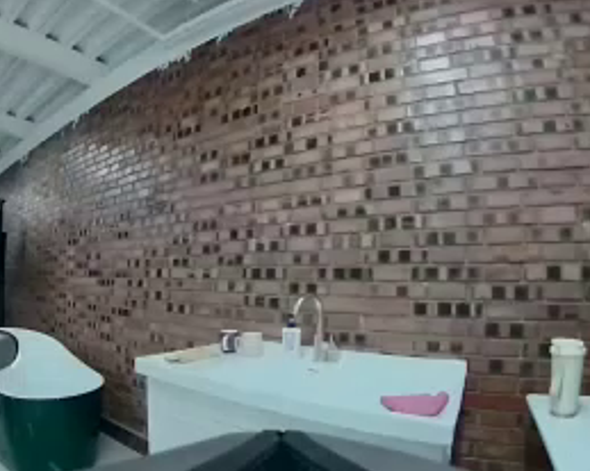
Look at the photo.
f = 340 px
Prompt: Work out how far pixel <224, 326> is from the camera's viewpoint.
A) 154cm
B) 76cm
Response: A) 154cm

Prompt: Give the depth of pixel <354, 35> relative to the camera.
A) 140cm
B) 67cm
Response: A) 140cm

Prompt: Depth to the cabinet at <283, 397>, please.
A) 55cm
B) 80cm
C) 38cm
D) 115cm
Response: B) 80cm

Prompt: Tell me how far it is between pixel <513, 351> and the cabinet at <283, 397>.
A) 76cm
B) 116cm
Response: A) 76cm

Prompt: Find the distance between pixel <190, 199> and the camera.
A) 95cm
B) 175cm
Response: B) 175cm

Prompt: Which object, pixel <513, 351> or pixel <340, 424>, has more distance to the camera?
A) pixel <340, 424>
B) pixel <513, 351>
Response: B) pixel <513, 351>

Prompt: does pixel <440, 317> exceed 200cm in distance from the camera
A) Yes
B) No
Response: B) No

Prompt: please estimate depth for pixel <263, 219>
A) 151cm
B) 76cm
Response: A) 151cm

